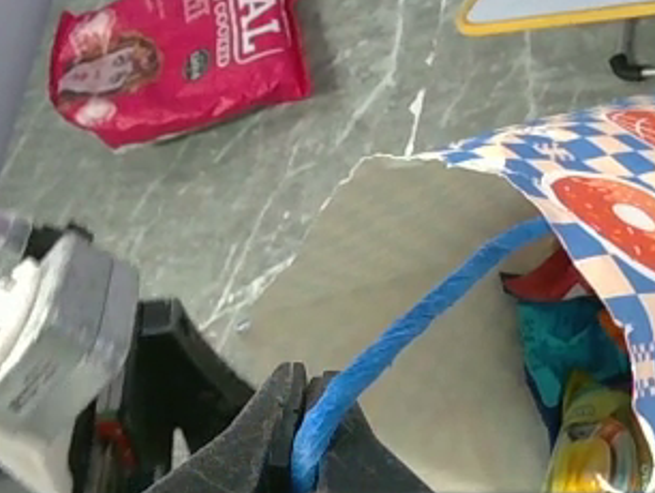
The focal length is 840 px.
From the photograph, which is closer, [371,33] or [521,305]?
[521,305]

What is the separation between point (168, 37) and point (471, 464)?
18.90 inches

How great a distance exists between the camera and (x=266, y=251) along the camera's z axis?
68.2cm

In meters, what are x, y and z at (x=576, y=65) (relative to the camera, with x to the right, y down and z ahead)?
(0.171, -0.124, 0.578)

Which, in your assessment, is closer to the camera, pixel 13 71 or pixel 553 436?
pixel 553 436

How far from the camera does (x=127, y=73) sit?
2.470ft

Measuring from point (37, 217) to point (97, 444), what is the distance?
653 millimetres

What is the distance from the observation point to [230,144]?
0.737 metres

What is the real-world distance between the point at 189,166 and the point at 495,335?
38.5 cm

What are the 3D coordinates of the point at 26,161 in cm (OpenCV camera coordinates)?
(-31.7, -8.8, 89.5)

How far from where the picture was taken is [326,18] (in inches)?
28.24

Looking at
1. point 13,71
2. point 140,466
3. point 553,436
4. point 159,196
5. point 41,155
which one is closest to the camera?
point 140,466

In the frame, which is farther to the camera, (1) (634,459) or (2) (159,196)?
(2) (159,196)

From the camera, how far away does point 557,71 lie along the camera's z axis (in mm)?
585

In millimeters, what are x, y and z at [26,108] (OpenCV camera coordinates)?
(-326, -149, 922)

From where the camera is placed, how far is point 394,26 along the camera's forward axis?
674mm

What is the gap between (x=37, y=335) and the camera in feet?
0.670

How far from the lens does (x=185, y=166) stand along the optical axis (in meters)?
0.761

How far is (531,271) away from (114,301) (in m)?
0.286

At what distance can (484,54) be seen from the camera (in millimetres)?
621

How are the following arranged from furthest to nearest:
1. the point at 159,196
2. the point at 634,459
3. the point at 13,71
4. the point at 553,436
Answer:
1. the point at 13,71
2. the point at 159,196
3. the point at 553,436
4. the point at 634,459

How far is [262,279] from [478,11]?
11.43 inches

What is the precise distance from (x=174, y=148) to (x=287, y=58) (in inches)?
6.14
